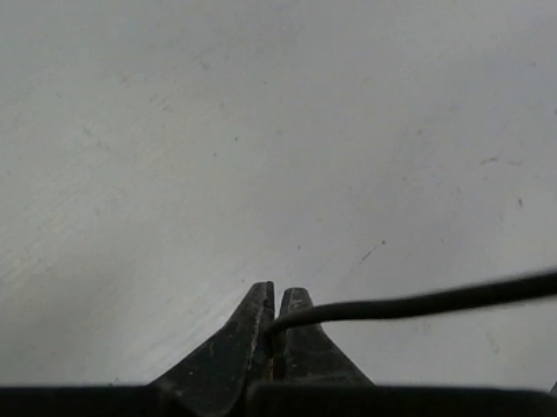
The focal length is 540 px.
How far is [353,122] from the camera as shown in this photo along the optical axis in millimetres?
297

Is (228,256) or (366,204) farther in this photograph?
(366,204)

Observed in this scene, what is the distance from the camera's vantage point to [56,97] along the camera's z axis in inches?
9.15

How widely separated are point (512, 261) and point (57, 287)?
266 mm

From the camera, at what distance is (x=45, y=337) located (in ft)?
0.707

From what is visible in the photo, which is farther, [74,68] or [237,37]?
[237,37]

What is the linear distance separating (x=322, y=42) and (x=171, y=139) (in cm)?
10.4

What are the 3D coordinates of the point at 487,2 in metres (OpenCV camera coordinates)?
(0.140, -0.139, 0.359)

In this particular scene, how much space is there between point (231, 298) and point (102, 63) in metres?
0.121

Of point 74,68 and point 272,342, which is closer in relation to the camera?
point 272,342

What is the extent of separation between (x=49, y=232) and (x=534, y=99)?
0.319 meters

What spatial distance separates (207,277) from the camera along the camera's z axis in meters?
0.247

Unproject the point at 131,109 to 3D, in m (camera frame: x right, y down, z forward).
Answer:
(-0.066, -0.044, 0.245)

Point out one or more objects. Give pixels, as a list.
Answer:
- cord (488, 292)

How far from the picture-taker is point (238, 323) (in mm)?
112

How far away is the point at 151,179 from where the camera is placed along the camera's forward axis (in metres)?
0.244

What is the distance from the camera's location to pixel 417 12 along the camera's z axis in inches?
13.00

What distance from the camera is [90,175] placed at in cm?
23.3
